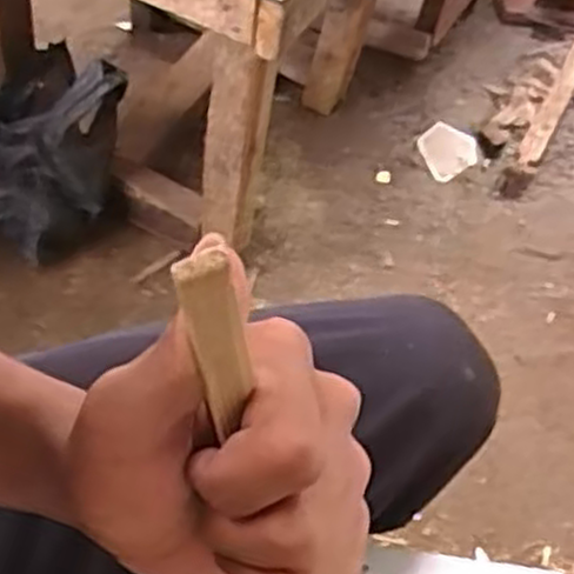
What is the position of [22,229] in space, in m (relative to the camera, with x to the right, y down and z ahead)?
(-0.307, -0.066, 1.034)

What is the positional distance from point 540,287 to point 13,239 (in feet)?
2.080

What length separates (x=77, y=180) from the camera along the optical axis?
1045mm

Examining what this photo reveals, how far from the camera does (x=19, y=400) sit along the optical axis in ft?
0.996

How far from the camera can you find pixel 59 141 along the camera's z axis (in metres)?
1.043

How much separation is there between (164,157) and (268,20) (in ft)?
1.262

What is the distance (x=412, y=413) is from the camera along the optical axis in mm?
534

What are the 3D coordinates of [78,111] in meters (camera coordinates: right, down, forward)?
(-0.239, -0.200, 1.024)

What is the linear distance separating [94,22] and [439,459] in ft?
3.471

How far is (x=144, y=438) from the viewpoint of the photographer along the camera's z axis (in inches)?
8.86

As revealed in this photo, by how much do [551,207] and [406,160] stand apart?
0.648ft

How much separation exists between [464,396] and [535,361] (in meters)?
0.540

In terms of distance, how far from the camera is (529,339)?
1070mm

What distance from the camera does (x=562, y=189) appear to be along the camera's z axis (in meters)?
1.245

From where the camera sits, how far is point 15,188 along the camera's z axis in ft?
3.399

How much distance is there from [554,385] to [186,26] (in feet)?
2.420

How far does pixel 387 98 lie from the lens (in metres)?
1.311

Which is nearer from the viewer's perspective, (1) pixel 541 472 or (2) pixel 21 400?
(2) pixel 21 400

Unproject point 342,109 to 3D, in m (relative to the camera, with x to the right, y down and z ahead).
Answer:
(0.076, -0.246, 1.283)
